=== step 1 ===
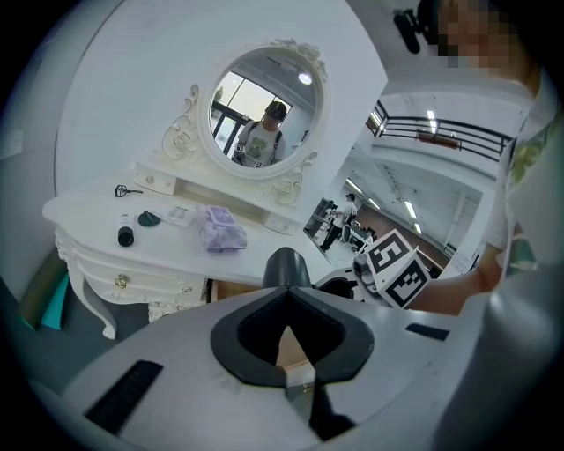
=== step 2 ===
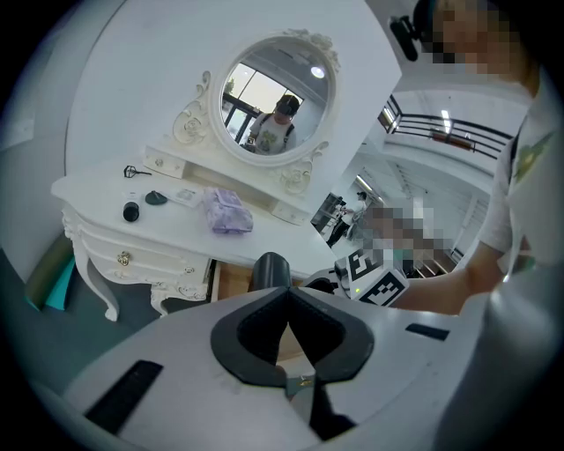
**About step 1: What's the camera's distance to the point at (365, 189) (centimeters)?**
401.0 cm

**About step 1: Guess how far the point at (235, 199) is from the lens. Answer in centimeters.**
57.3 cm

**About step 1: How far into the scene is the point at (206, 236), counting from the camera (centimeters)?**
27.6 cm

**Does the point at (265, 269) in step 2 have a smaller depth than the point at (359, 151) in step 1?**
yes

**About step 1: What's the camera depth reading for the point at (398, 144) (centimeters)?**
185.0 cm

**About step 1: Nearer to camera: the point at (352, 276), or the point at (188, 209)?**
the point at (352, 276)

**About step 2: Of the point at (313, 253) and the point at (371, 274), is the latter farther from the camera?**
no

